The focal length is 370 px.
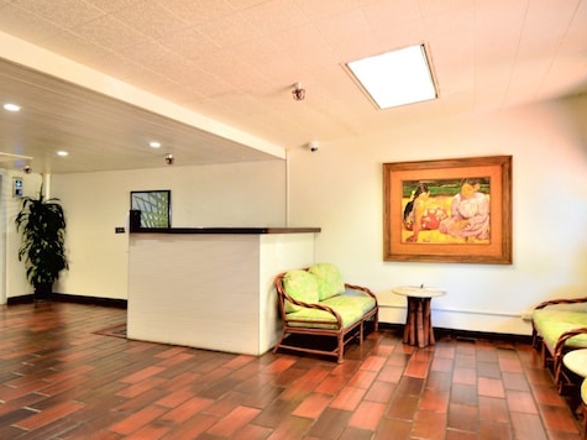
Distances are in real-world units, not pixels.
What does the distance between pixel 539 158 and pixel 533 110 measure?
1.89 ft

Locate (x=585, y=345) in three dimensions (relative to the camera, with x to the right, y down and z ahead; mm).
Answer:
(2366, 1017, 2784)

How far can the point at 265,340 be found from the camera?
4.02 meters

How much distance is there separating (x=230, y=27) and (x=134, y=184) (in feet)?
16.9

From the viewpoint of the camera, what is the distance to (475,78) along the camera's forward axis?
3353 millimetres

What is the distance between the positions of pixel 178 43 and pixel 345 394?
9.58 ft

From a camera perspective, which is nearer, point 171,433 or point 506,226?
point 171,433

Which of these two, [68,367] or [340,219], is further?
[340,219]

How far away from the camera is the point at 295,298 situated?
4060 mm

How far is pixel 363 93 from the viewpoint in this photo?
11.7 ft

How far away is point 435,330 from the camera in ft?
15.0

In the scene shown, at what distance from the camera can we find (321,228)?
5.33 m

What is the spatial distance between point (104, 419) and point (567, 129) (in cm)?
527

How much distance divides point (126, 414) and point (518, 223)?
438cm

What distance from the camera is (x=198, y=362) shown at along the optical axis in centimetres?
378

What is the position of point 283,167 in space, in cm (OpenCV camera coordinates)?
(-13, -80, 571)

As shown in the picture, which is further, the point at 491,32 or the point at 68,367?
the point at 68,367

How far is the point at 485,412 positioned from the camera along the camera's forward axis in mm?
2591

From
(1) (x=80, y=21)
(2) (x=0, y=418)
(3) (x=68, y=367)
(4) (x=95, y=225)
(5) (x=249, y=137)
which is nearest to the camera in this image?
(1) (x=80, y=21)

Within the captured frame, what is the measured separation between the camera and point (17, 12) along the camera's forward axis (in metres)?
2.23

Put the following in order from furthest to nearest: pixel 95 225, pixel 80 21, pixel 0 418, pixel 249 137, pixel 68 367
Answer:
1. pixel 95 225
2. pixel 249 137
3. pixel 68 367
4. pixel 0 418
5. pixel 80 21

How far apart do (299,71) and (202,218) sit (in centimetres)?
385

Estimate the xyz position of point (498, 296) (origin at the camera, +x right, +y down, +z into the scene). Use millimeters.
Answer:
(2507, 928, 4284)
